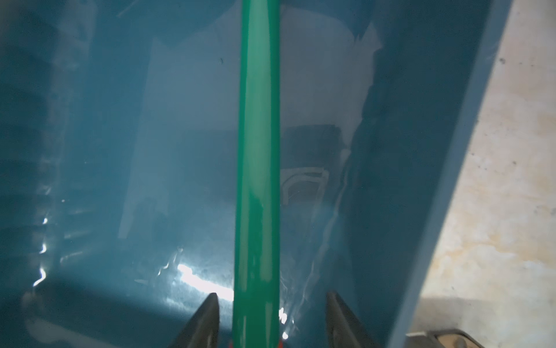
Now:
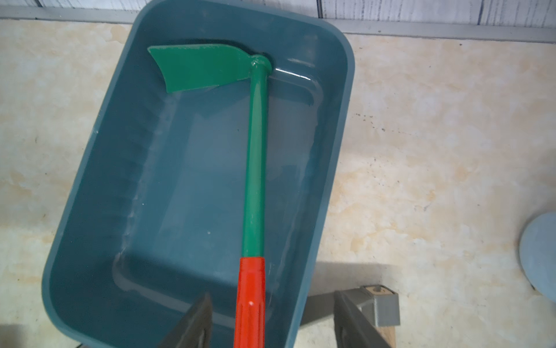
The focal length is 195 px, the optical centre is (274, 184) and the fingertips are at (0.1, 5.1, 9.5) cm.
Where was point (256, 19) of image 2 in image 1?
out of view
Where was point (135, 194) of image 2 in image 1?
[40, 184]
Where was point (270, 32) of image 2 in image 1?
out of view
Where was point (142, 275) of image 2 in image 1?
[77, 315]
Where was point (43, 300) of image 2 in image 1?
out of view
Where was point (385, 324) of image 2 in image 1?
out of view
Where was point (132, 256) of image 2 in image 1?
[59, 286]
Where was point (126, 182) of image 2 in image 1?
[17, 165]
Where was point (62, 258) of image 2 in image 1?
out of view
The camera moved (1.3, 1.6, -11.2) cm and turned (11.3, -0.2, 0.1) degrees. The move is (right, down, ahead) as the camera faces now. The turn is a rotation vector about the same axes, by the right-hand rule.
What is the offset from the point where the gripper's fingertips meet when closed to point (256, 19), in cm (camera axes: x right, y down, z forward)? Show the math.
In image 1: out of view, so can't triangulate
Depth by eye ≈ 21.8 cm
Right of the camera ≈ -2.0 cm
Down from the camera ≈ -17.2 cm
From the fingertips = (right, down, depth) - fingertips = (-2.0, -17.2, 21.8) - (0.1, 5.1, 9.5) = (-2.1, -22.3, 12.3) cm
If I closed now, would that point be between the fingertips? no
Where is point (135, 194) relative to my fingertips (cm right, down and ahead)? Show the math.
In image 1: (40, 184)
Lens distortion: small
Without the rotation = (40, 184) rotated by (-11.3, 0.2, -0.1) degrees = (37, 223)
Parallax in x = 37 - 135 = -98 px
Pixels from centre = 37 - 274 = -237 px
Depth = (focal length · move right - pixels from centre · move ahead) / parallax = (195 · 1.3 - (-237) · (-11.2)) / (-98) = (253.5 - 2654.4) / (-98) = -2400.9 / (-98) = 24.5 cm
Right of the camera ≈ -17.5 cm
Down from the camera ≈ 1.1 cm
From the fingertips = (right, down, depth) - fingertips = (-17.5, 1.1, 24.5) - (0.1, 5.1, 9.5) = (-17.6, -4.0, 15.0) cm
If I closed now, would that point be between the fingertips? no
